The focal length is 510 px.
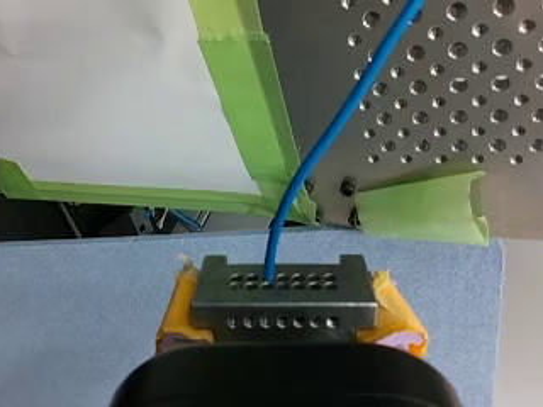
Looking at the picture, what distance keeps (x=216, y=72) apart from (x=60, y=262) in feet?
0.81

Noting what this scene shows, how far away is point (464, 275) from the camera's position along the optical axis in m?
0.39

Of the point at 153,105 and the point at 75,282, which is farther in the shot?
the point at 75,282

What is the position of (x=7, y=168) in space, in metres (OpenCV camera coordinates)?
(-0.249, -0.033, 0.487)

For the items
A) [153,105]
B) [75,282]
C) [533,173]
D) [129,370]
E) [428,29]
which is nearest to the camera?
[428,29]

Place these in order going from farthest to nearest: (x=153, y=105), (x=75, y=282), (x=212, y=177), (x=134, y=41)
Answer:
(x=75, y=282), (x=212, y=177), (x=153, y=105), (x=134, y=41)

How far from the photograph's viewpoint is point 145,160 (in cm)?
40.6

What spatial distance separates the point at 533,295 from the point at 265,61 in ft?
1.41

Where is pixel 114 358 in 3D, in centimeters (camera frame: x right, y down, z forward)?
(-16.5, 16.3, 53.5)

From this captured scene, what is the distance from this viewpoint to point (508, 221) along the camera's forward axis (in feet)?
1.06

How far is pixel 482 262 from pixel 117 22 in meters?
0.30

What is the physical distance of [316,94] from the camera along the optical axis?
0.30 meters

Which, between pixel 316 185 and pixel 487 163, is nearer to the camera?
pixel 487 163

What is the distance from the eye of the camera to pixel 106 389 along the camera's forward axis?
578mm

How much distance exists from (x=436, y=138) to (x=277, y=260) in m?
0.17

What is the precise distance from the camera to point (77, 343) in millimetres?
529

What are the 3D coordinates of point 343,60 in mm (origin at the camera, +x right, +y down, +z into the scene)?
(39, -78, 279)

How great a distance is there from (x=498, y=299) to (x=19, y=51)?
401mm

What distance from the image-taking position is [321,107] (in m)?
0.31

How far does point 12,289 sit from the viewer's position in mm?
491

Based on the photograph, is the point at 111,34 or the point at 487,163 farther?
the point at 111,34

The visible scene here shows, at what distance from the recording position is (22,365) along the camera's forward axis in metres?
0.58

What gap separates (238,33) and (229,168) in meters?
0.12
